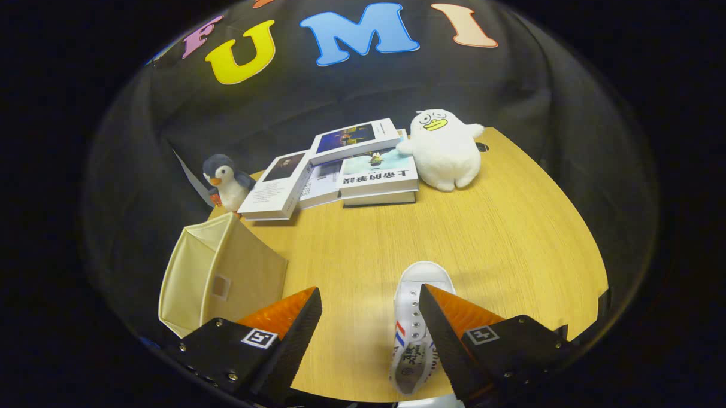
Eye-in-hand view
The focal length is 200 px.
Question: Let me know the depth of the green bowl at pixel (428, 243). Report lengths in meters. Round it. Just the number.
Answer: Not in this picture.

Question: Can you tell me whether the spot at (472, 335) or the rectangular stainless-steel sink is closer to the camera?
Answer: Not in this picture.

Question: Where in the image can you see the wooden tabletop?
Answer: (507, 230)

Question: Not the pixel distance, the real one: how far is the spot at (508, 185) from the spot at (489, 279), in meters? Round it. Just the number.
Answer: 0.26

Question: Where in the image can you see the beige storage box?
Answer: (220, 278)

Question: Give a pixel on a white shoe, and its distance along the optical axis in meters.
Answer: (413, 332), 0.18 meters

